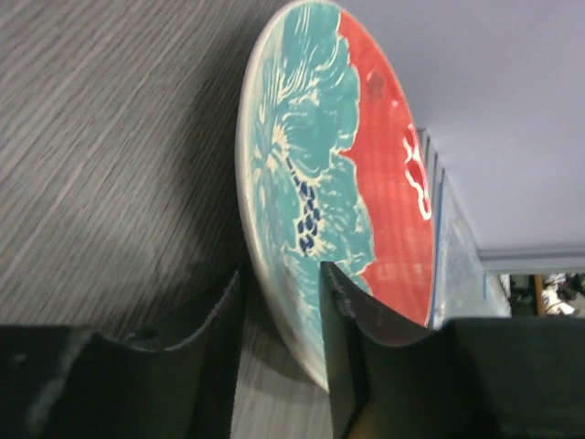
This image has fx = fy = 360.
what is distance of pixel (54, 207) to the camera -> 9.9 cm
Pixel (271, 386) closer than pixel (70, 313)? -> nope
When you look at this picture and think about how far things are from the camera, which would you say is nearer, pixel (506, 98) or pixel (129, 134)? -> pixel (129, 134)
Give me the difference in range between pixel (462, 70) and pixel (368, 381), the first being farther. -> 27.9 cm
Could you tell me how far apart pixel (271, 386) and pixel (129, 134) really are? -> 12.0 cm
